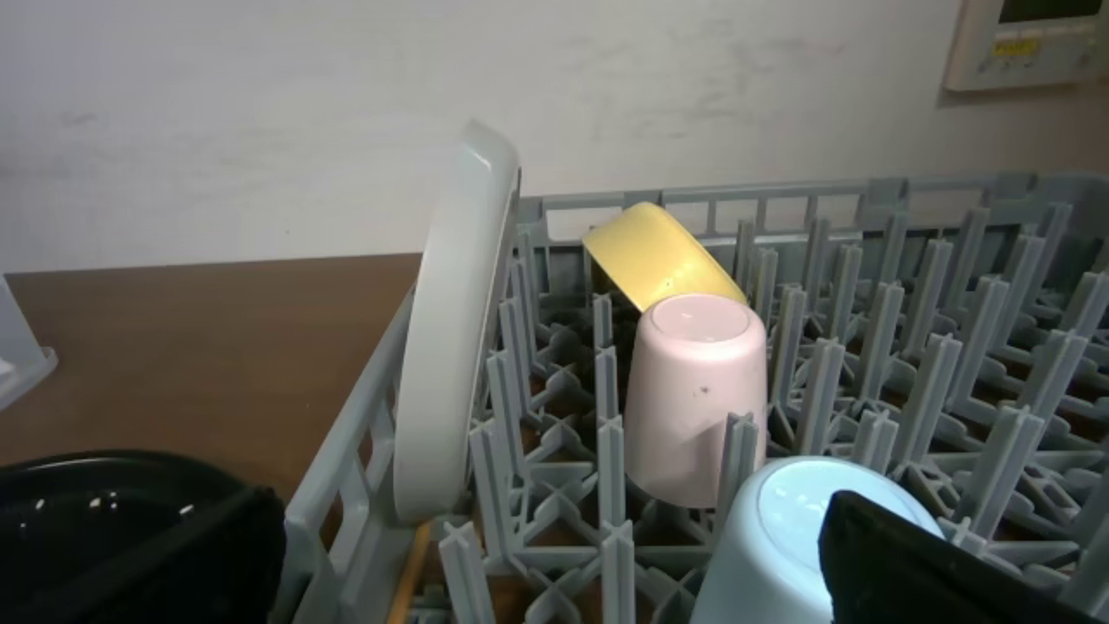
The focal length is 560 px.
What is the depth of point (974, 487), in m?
0.238
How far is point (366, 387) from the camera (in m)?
0.253
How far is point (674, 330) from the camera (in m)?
0.258
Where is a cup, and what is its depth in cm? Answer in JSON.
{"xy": [699, 356], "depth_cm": 24.6}
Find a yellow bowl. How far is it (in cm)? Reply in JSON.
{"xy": [655, 262], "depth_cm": 30.7}
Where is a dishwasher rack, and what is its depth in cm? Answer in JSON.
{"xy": [933, 319], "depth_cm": 40.7}
